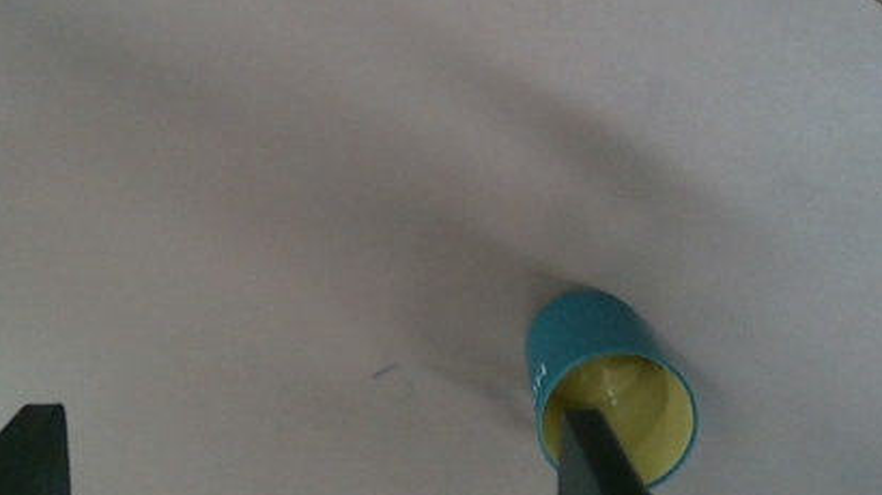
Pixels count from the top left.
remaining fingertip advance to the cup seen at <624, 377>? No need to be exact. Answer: 316 mm
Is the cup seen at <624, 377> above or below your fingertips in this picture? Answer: above
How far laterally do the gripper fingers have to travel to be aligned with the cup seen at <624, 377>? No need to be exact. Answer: 162 mm right
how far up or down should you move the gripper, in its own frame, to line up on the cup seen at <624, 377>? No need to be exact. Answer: 105 mm down
